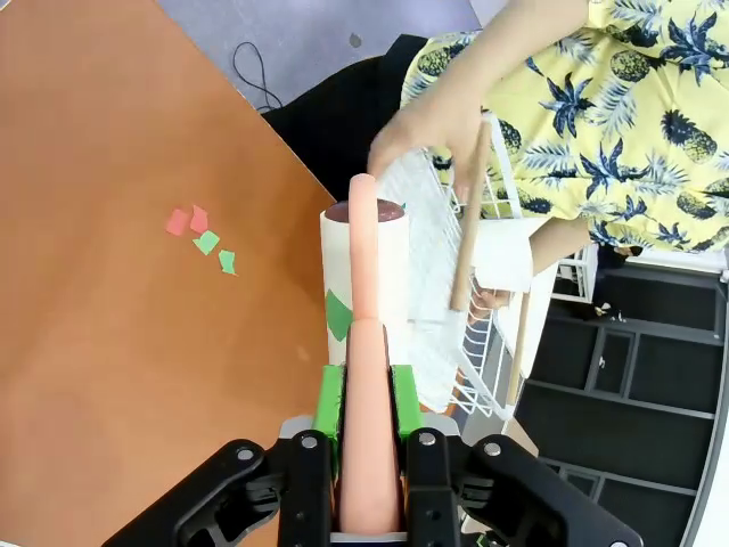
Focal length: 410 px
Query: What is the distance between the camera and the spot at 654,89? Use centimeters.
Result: ~40.1 centimeters.
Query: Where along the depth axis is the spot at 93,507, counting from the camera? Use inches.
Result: ~13.4 inches.
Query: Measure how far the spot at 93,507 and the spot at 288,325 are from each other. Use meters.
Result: ~0.353 meters.
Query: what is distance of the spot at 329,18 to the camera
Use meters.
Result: ~1.554 meters.
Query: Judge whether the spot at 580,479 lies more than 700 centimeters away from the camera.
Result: Nope.
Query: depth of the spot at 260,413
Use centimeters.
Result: ~53.3 centimeters.
